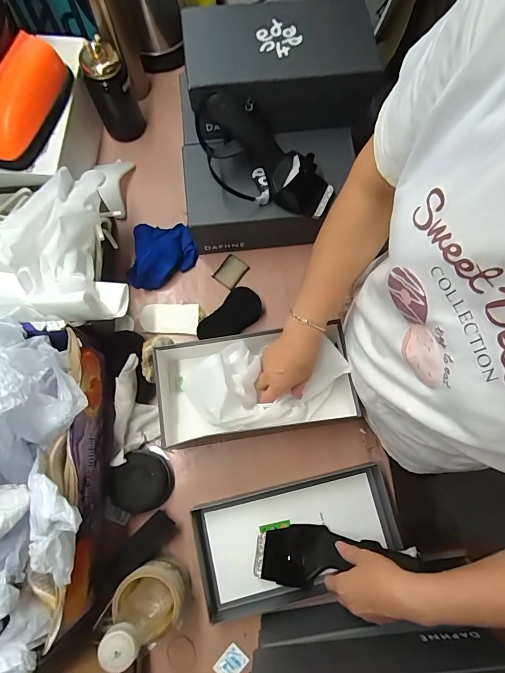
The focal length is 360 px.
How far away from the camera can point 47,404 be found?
42.5cm

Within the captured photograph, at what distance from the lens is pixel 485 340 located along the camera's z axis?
24.2 cm

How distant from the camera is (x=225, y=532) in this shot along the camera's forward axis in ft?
1.78

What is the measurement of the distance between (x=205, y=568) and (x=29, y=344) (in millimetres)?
423

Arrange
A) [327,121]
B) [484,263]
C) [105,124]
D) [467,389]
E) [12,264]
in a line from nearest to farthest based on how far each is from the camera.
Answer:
[484,263] < [467,389] < [12,264] < [327,121] < [105,124]

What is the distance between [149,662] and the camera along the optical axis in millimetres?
492

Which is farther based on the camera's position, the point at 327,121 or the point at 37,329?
the point at 327,121

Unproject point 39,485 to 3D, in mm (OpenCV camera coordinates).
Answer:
(-238, 170, 393)

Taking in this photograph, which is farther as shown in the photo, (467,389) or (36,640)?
(36,640)

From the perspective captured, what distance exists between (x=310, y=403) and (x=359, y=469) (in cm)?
13.5

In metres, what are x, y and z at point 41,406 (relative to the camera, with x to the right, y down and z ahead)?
(-0.248, 0.086, 0.422)

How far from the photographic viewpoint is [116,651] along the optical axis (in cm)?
34.6

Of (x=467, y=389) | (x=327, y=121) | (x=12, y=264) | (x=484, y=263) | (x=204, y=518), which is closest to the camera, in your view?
(x=484, y=263)

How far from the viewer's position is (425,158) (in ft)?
0.92

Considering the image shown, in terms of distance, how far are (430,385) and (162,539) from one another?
461 mm

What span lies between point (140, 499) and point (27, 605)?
0.584ft

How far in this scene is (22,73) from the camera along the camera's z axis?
0.61 metres

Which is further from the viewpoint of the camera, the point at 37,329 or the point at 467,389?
the point at 37,329

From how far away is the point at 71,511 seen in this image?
37.5 centimetres

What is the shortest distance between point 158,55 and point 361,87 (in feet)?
1.49

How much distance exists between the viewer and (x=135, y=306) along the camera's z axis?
66.7 cm

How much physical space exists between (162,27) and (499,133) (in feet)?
3.12

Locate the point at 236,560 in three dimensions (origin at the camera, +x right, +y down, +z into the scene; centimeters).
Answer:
(-2.4, 36.0, 53.5)
